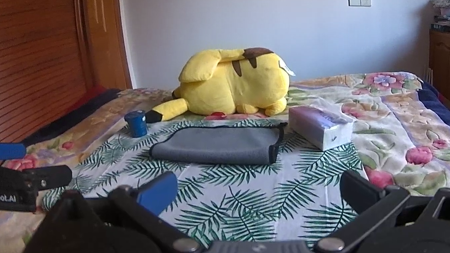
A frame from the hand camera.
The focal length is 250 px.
(1) Would a ruler show the tissue box as wider than 0.2 m? Answer in JSON.
Solution: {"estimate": false}
(2) I'd like the distance from the camera to the tissue box. (in m) Roughly is fine. Answer in JSON.
Solution: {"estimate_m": 0.52}
(3) How far does the camera sit from the flowered bedspread at pixel [404, 145]? (in m) Roughly is fine. Answer in JSON.
Solution: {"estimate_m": 0.55}
